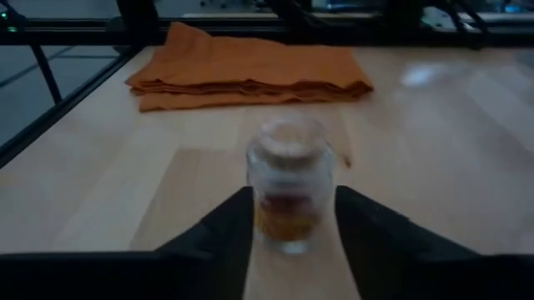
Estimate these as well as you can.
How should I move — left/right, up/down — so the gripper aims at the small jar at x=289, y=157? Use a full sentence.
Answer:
Depth aside, aligning with the small jar needs a move of 3 millimetres left and 16 millimetres up.
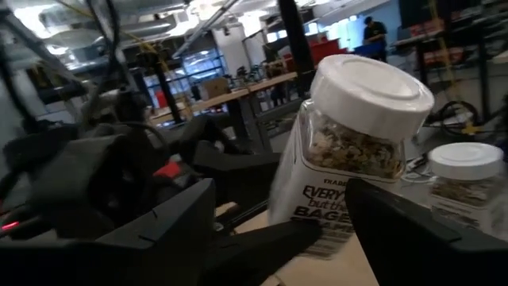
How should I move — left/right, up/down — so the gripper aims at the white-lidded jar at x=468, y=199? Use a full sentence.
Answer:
Depth aside, aligning with the white-lidded jar at x=468, y=199 needs a move of 152 millimetres right and 52 millimetres down.
